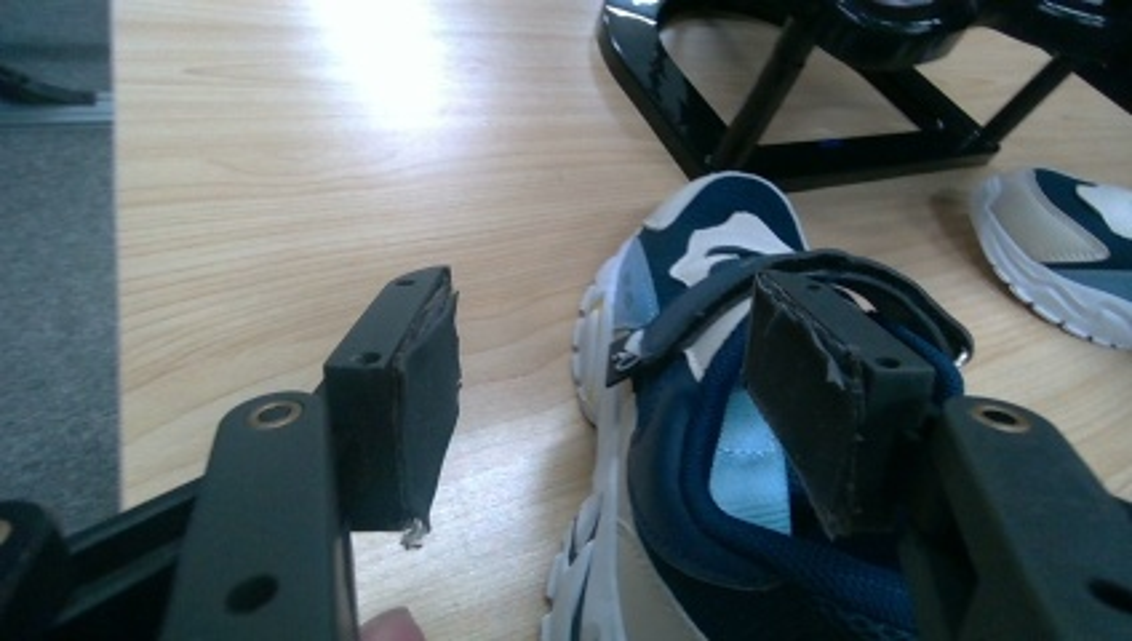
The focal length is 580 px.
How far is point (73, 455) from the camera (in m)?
0.748
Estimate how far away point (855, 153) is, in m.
0.352
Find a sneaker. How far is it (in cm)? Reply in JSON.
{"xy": [1050, 220], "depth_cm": 31.5}
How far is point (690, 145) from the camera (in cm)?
31.0
